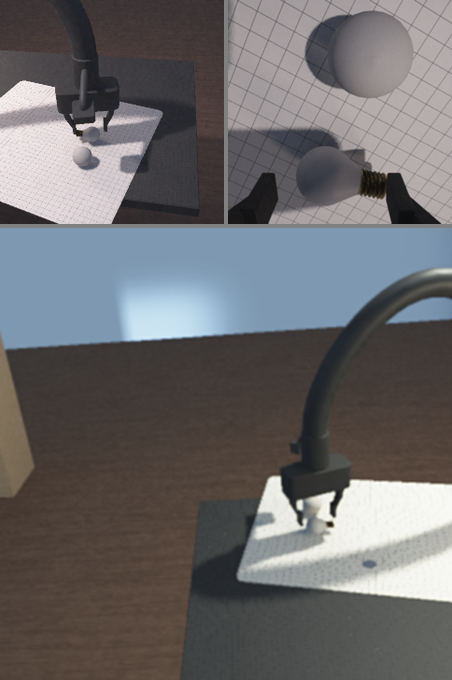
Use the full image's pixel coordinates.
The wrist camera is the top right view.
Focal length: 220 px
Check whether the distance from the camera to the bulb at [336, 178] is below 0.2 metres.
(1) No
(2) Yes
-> 2
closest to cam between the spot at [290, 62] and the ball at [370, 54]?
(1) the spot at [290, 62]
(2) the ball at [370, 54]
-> 2
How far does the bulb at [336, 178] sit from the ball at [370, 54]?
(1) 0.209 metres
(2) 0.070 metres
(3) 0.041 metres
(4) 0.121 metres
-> 2
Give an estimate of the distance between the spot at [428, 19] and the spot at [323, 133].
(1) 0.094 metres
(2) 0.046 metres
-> 1
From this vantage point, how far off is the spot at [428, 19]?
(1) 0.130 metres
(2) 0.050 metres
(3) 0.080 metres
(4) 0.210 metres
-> 1
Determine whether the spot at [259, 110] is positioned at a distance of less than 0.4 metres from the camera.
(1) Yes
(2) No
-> 1
